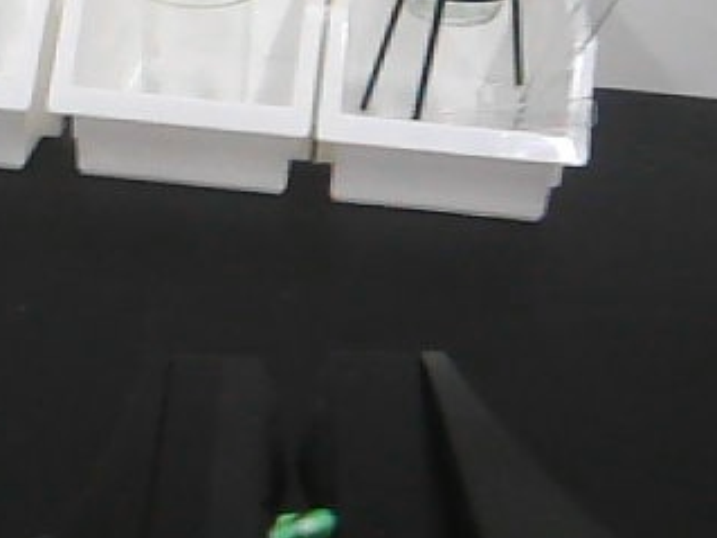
The surface at (506,79) has a depth from the camera of 71.8 cm.
The surface at (623,534) has a depth from the camera of 47.7 cm.
Relative to the camera, the surface at (5,341) sits at a depth of 53.4 cm.
